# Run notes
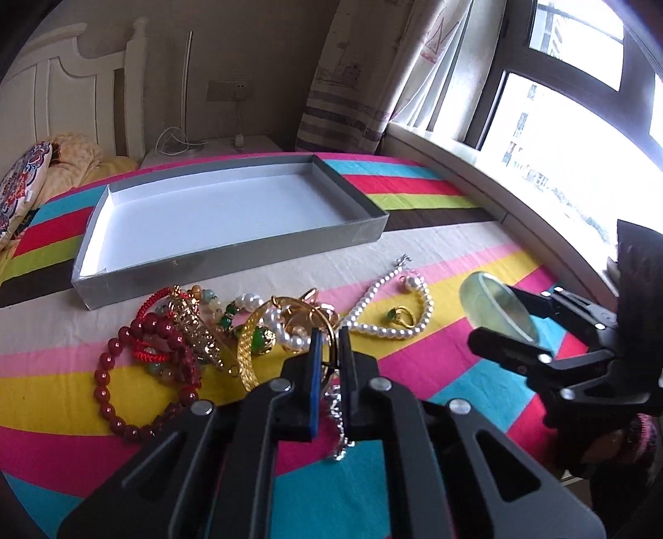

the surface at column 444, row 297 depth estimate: 23 centimeters.
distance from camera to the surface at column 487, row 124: 71 centimeters.
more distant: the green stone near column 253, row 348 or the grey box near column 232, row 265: The grey box.
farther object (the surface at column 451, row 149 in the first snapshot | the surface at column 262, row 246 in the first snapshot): The surface at column 451, row 149 in the first snapshot.
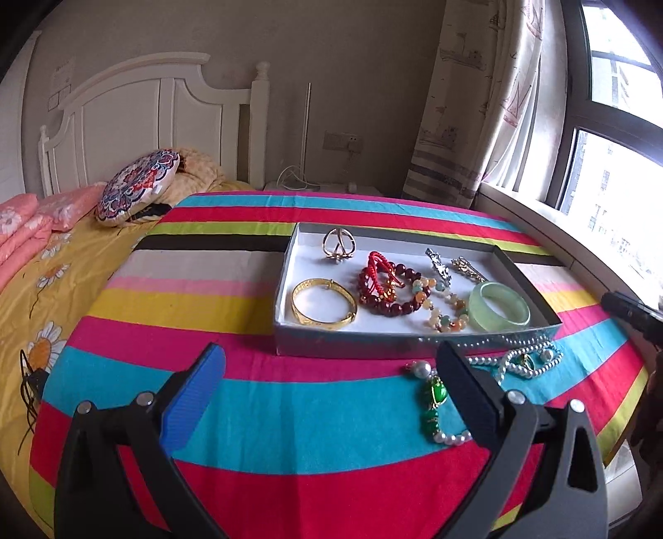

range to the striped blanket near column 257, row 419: 14 centimeters.
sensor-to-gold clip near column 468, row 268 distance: 30 centimeters.
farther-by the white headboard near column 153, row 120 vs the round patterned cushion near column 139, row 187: 20 centimeters.
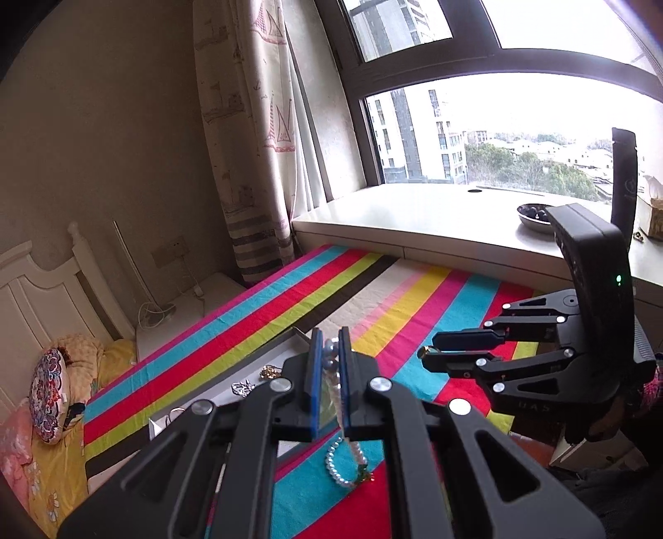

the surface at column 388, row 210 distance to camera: 68 centimeters.
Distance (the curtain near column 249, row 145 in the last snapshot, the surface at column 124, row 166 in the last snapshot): 59 centimeters.
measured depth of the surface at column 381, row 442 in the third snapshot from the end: 13 centimeters.
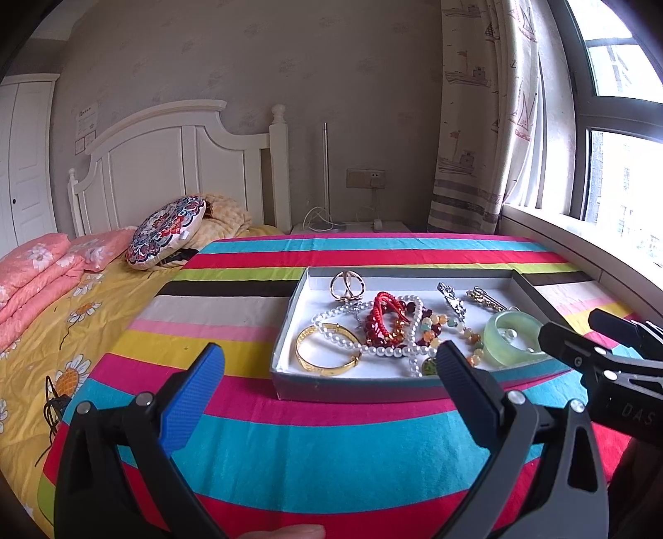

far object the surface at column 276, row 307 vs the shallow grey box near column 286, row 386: The surface at column 276, row 307.
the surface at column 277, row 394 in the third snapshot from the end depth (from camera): 15 centimeters.
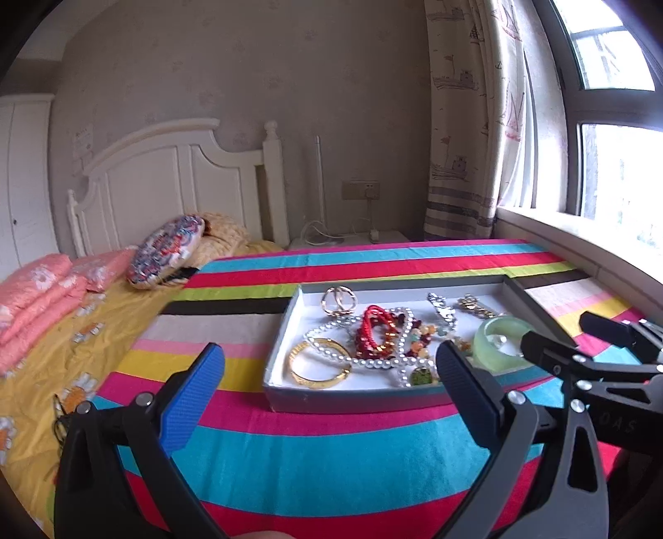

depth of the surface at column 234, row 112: 95 centimeters.
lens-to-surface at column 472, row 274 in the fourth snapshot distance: 30 centimeters.
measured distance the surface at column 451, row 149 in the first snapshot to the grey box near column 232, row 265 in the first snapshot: 61 centimeters.
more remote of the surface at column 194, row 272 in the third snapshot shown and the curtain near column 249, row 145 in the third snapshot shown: The surface at column 194, row 272 in the third snapshot shown.
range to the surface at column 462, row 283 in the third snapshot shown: 43 centimeters.
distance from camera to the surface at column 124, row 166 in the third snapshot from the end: 76 centimeters.
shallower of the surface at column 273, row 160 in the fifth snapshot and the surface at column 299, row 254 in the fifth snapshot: The surface at column 299, row 254 in the fifth snapshot.
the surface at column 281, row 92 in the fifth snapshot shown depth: 93 centimeters.
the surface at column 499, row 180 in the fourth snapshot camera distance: 59 centimeters.
